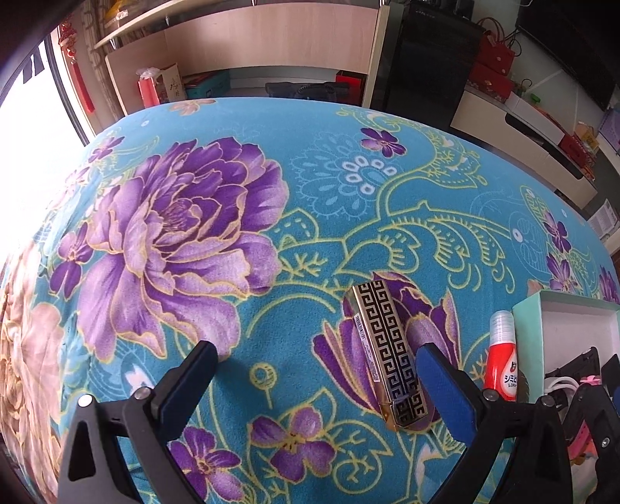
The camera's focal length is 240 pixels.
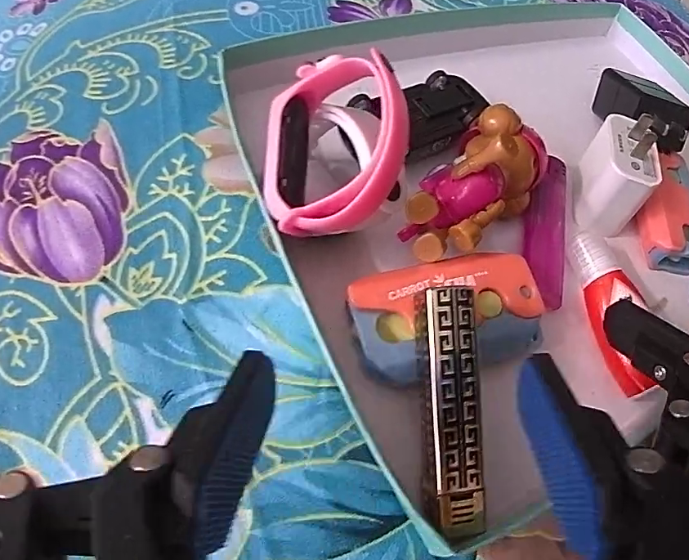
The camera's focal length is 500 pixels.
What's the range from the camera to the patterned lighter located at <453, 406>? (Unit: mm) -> About 145 millimeters.
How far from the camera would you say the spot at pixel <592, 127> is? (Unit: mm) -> About 256 millimeters.
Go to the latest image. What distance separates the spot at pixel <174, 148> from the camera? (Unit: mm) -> About 223 millimeters.
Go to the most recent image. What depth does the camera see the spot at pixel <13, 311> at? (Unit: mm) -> About 176 millimeters.
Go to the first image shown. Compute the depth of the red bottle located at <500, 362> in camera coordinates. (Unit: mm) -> About 103 millimeters.
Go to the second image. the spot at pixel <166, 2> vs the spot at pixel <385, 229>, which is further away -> The spot at pixel <166, 2>.
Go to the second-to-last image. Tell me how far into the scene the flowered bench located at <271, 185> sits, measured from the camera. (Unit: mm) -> About 167 millimeters.
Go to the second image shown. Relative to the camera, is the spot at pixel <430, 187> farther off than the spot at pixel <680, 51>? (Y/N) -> N.
